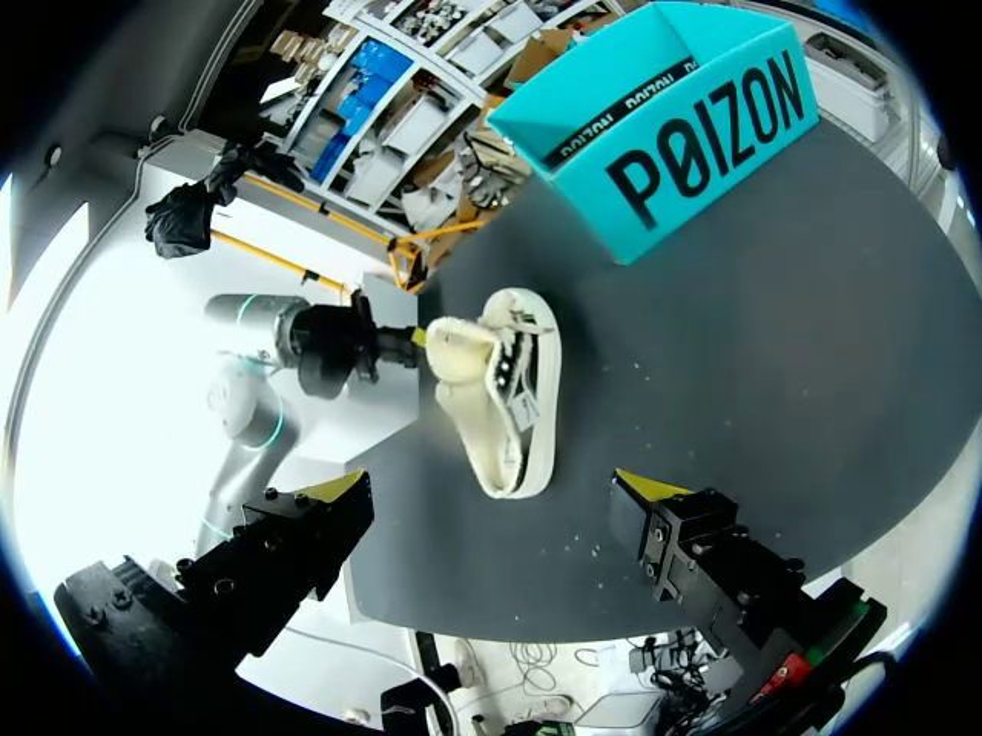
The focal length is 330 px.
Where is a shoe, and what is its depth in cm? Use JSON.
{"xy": [505, 399], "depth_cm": 32.7}
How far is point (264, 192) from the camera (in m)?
1.592
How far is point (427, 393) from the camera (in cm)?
56.3
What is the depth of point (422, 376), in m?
0.588
